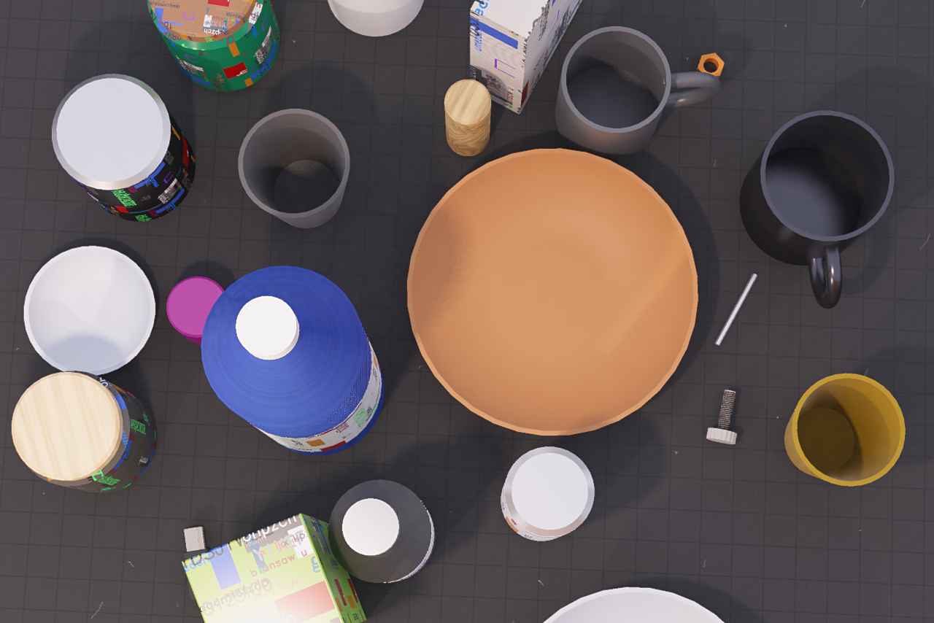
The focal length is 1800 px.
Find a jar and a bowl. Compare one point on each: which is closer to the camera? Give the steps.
Jar: pixel (83, 432), depth ≈ 108.1 cm
Bowl: pixel (89, 310), depth ≈ 120.8 cm
Compare the depths: 108.1 < 120.8
Answer: jar
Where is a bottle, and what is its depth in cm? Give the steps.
Pixel: (381, 532)
Edge pixels: (328, 531), (434, 531)
Size in the image = 434 − 328 = 106 px
True size ≈ 6.2 cm
Depth = focal length × true size / size in the image = 1800 × 6.2 / 106 = 105.3 cm
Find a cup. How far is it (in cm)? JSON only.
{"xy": [295, 166], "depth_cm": 122.2}
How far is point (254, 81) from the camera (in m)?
1.225
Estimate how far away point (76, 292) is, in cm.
120.9
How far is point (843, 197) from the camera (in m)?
1.218
